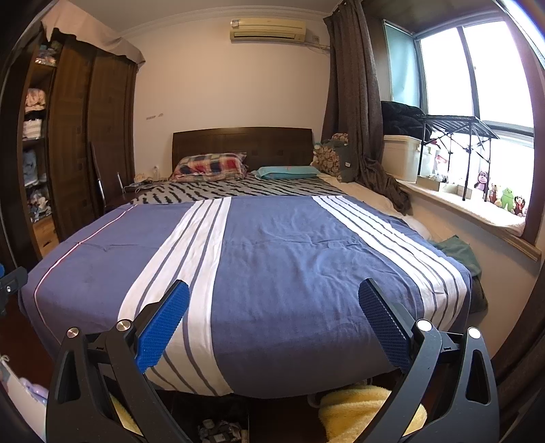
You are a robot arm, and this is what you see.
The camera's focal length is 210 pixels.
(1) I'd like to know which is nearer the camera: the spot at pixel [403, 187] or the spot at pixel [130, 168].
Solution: The spot at pixel [403, 187].
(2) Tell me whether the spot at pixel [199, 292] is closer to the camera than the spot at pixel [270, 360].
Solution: No.
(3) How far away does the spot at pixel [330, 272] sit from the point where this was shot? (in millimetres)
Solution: 461 mm.
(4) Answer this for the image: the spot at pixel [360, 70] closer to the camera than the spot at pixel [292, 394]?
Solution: No.
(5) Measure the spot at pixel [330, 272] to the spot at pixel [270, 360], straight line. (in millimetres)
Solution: 239 mm.
